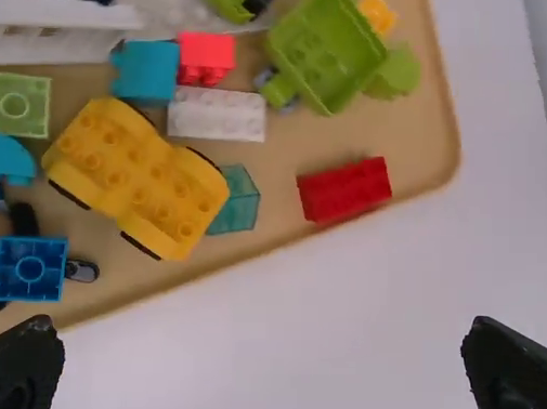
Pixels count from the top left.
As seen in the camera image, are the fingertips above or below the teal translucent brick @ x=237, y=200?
Below

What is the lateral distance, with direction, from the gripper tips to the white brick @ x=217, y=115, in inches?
Left: 1.0 in

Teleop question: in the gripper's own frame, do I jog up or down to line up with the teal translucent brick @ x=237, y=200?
Down

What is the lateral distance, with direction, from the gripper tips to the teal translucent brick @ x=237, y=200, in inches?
Left: 0.5 in

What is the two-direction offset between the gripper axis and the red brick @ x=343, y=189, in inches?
Right: 2.3 in, down: 2.2 in

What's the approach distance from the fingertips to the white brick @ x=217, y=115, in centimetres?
19.1 cm

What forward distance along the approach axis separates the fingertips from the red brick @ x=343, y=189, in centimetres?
19.0 cm

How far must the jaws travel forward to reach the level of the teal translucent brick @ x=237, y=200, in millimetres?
160 mm

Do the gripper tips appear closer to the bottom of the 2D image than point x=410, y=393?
No

